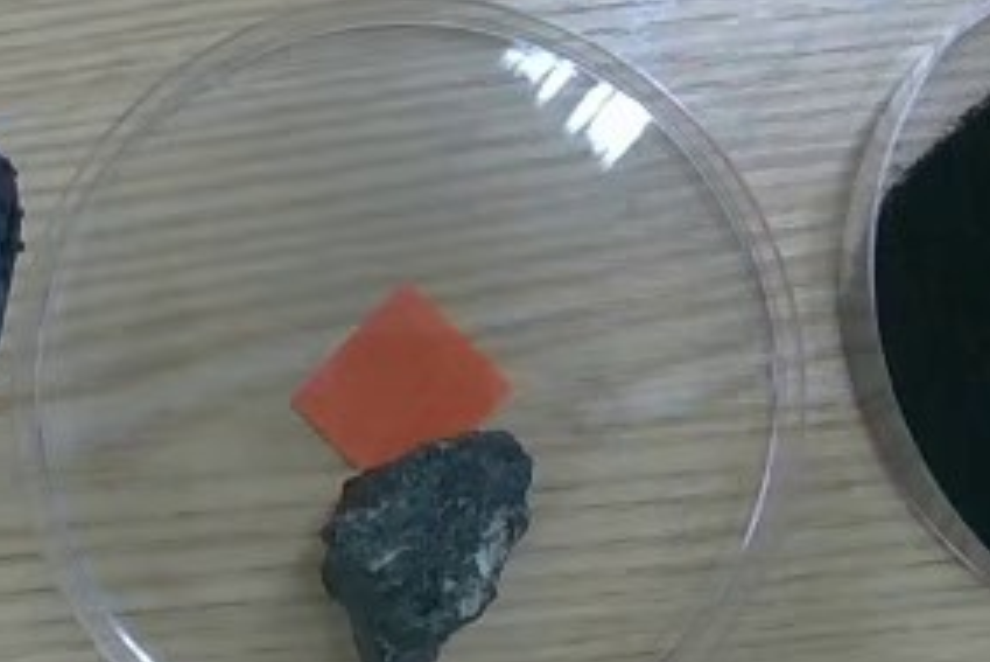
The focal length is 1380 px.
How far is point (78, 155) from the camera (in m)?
0.173
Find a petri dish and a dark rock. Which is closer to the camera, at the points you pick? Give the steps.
Petri dish: pixel (351, 155), depth ≈ 17.4 cm
Dark rock: pixel (421, 534), depth ≈ 15.1 cm
Compare the depths: 15.1 < 17.4
Closer to the camera: dark rock
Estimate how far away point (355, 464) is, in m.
0.167
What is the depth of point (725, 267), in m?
0.173
